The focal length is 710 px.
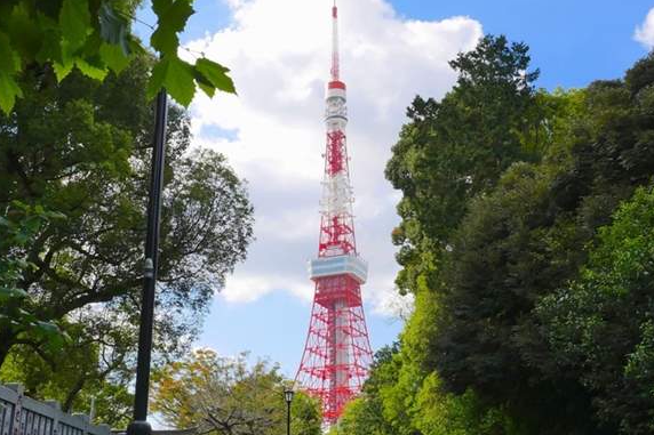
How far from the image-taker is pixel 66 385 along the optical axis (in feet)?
75.8

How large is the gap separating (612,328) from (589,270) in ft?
5.00

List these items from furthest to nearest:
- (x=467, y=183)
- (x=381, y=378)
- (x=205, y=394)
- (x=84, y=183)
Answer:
(x=381, y=378)
(x=205, y=394)
(x=467, y=183)
(x=84, y=183)

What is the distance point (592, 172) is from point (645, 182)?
1.31 m

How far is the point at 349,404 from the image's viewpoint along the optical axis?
66290 millimetres

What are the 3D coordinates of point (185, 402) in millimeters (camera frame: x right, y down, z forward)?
(-6558, 8611, 32808)

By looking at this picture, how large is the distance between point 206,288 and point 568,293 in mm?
9841

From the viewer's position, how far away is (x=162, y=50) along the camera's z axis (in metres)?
2.24

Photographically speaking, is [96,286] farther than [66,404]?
No

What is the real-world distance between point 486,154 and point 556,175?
18.5 feet

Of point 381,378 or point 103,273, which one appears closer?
point 103,273

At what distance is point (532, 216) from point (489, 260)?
153 cm

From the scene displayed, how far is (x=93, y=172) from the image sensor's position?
15.9m

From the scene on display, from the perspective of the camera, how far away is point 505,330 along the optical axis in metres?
17.2

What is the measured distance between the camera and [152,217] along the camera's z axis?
8.10 m

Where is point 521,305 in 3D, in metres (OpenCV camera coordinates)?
(4.82, 2.19, 17.58)

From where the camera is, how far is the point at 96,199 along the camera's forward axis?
1640 cm

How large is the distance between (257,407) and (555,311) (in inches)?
874

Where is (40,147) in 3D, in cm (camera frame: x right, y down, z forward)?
(-576, -139, 1440)

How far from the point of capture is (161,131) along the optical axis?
27.4 ft

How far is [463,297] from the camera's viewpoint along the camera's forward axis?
1857cm

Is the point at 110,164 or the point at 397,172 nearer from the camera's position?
the point at 110,164

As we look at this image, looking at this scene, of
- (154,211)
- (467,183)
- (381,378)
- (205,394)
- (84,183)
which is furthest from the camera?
(381,378)
